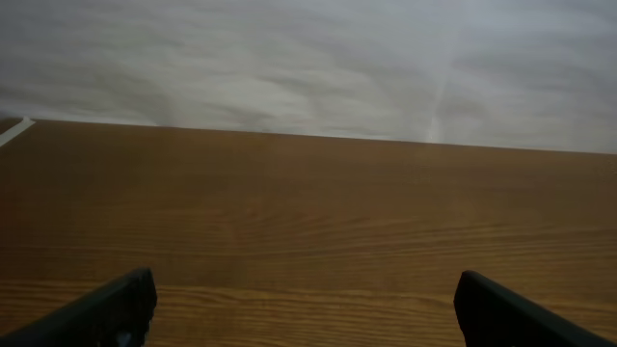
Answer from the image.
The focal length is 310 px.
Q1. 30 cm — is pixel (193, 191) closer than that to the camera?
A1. No

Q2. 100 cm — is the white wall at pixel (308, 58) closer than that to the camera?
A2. Yes

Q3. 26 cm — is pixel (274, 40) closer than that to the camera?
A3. No

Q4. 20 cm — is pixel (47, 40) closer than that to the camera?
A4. No

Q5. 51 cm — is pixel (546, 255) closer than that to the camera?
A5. Yes

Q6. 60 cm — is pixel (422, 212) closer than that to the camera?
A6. Yes

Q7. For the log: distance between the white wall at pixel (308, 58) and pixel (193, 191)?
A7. The white wall at pixel (308, 58) and pixel (193, 191) are 31.5 cm apart.

